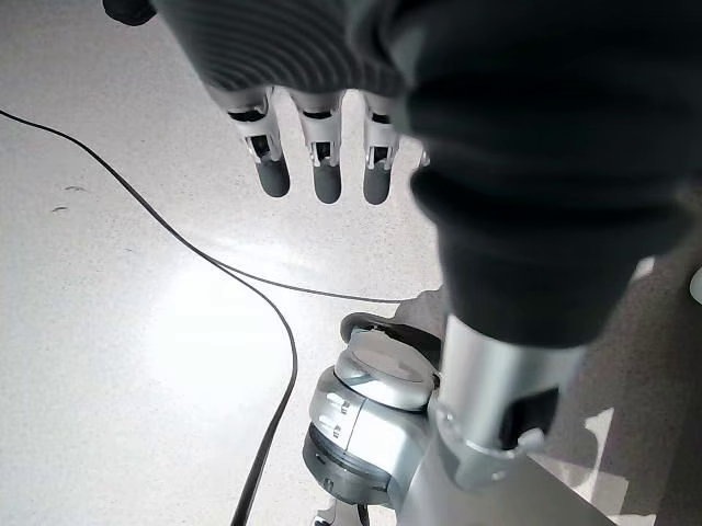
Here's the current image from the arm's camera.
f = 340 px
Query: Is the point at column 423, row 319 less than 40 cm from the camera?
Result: no
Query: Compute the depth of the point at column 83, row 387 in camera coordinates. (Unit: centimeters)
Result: 66.3 cm
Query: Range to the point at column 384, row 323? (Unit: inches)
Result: 22.8 in
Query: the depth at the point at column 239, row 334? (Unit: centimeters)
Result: 61.2 cm
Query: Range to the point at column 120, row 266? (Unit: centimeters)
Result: 64.8 cm
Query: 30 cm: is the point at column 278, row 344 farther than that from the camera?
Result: yes
